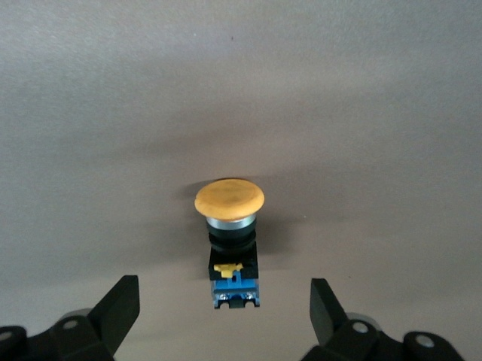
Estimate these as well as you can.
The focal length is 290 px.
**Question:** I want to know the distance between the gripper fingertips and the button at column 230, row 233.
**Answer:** 3.5 cm

